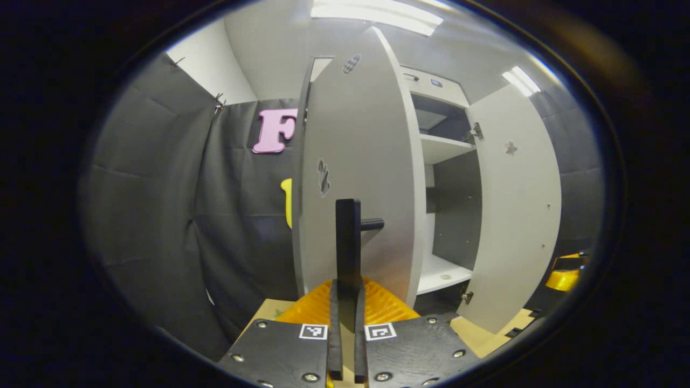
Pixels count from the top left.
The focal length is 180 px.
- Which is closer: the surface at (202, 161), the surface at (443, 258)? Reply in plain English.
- The surface at (443, 258) is nearer the lens.
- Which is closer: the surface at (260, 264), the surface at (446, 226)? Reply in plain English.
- The surface at (446, 226) is nearer the lens.
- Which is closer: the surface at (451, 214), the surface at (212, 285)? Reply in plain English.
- The surface at (451, 214) is nearer the lens.
